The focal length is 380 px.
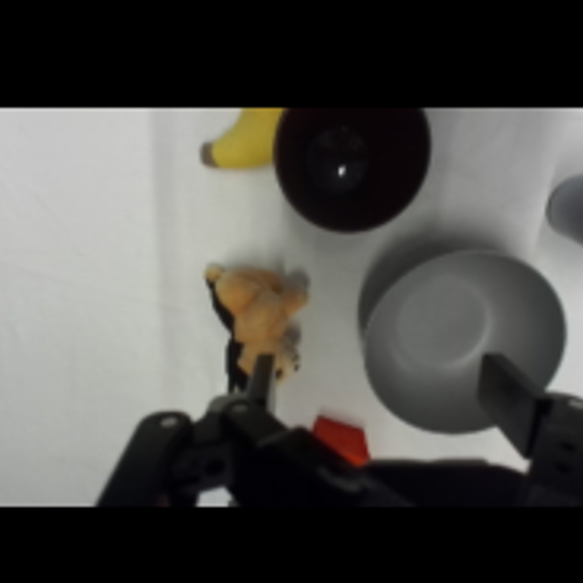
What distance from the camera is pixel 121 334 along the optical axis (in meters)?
0.421

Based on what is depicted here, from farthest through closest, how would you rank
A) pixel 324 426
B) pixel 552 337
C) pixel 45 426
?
pixel 45 426 → pixel 324 426 → pixel 552 337

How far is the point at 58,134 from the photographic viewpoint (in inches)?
14.64

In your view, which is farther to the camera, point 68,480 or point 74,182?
point 68,480

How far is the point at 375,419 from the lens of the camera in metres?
0.425

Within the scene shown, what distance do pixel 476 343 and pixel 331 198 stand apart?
0.701 ft

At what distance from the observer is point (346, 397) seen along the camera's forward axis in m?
0.421

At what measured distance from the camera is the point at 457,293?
37.8cm

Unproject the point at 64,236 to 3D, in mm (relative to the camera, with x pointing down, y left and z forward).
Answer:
(-55, 224, 397)

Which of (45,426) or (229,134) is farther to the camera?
(45,426)

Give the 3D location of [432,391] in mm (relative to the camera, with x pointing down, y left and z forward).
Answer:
(103, -145, 382)

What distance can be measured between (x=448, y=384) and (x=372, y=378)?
9.7cm

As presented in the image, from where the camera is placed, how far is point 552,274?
0.373 metres

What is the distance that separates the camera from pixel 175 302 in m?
0.407

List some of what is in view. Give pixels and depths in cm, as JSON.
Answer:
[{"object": "grey bowl", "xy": [461, 337], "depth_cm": 38.8}, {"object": "brown cup", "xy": [353, 166], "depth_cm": 35.6}]

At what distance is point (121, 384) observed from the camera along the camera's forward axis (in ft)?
1.432

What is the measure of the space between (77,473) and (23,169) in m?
0.350

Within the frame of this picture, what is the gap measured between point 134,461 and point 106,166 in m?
0.356
